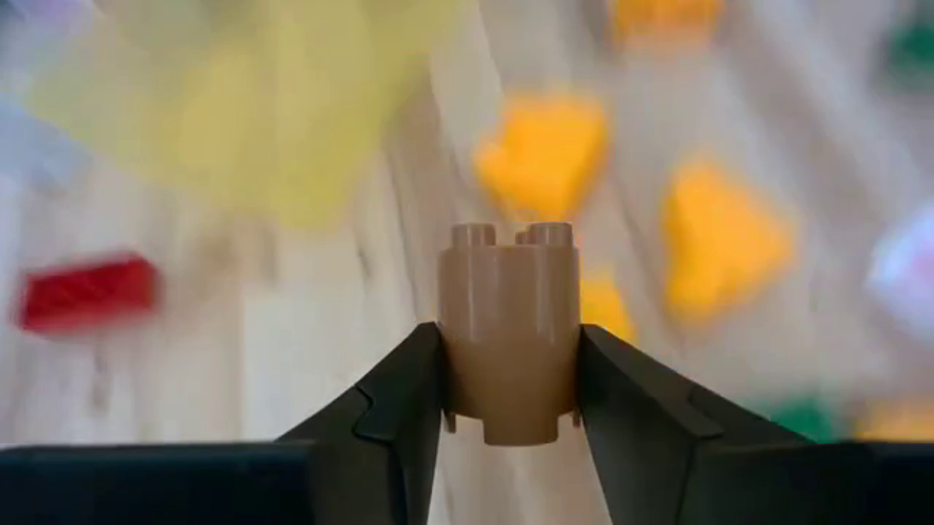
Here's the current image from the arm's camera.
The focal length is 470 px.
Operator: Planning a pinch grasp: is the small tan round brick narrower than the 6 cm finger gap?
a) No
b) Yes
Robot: b
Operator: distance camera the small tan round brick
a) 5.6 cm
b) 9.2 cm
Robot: b
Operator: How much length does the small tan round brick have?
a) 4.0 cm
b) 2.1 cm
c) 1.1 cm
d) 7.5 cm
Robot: a
